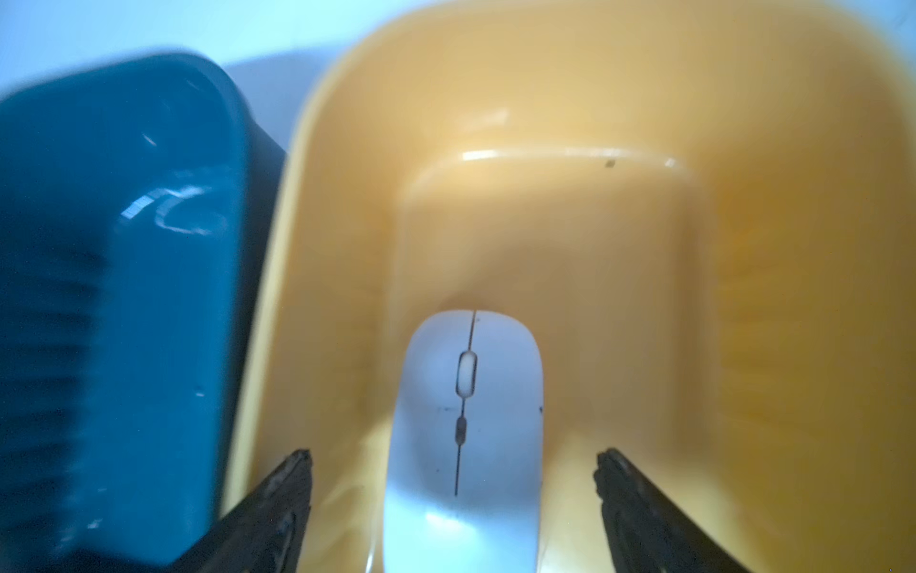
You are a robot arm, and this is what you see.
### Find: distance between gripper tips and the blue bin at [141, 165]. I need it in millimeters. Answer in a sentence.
The distance from the fingertips to the blue bin at [141, 165] is 213 mm.

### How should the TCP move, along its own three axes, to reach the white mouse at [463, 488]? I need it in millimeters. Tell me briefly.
Shift 2 mm right, 20 mm down and 7 mm forward.

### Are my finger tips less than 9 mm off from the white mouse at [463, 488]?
No

